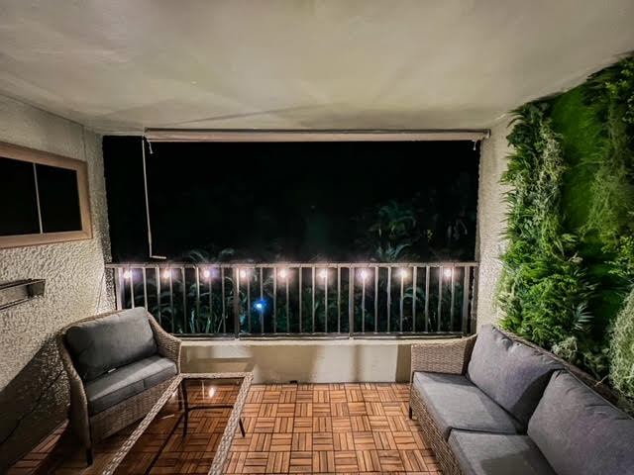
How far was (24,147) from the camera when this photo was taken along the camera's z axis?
7.30 ft

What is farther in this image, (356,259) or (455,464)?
(356,259)

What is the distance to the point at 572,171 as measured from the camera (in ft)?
6.75

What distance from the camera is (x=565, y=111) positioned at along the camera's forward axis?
82.5 inches

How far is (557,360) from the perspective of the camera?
1851 millimetres

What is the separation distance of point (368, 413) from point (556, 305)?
167 centimetres

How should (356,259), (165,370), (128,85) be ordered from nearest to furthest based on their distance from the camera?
(128,85), (165,370), (356,259)

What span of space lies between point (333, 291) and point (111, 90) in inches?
131

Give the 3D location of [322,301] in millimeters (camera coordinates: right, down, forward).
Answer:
(77, 901, 4289)

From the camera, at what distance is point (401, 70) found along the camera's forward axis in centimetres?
177

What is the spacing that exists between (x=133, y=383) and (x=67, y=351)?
0.51 meters

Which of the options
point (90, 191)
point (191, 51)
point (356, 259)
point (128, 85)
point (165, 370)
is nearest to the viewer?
point (191, 51)

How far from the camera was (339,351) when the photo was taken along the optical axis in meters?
3.06

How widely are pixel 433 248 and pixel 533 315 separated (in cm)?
180

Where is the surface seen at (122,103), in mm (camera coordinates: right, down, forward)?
(-1462, -1008, 2283)

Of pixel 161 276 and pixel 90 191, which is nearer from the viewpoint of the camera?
pixel 90 191

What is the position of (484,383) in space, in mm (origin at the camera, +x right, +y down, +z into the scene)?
(1169, 1017, 2117)

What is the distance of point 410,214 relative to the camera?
3.94 m

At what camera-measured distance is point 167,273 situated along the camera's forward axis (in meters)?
3.42

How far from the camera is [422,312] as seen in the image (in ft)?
13.9

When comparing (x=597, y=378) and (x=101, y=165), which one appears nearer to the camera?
(x=597, y=378)

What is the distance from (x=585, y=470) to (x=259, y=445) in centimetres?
191

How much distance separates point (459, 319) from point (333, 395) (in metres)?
2.19
